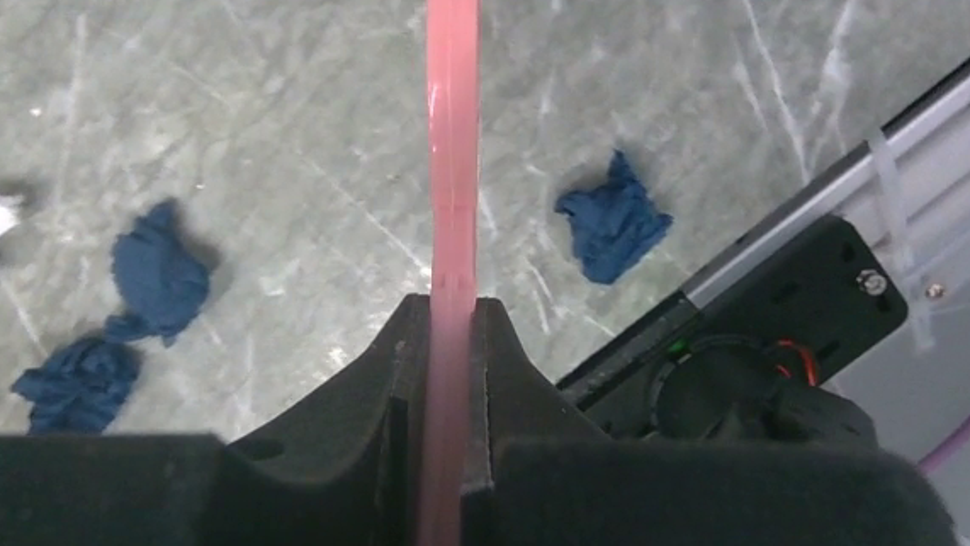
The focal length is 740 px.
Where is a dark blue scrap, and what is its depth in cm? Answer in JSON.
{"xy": [615, 221], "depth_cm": 33.0}
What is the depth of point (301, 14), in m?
0.31
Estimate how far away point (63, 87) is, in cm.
30.9
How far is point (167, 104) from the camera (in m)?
0.31
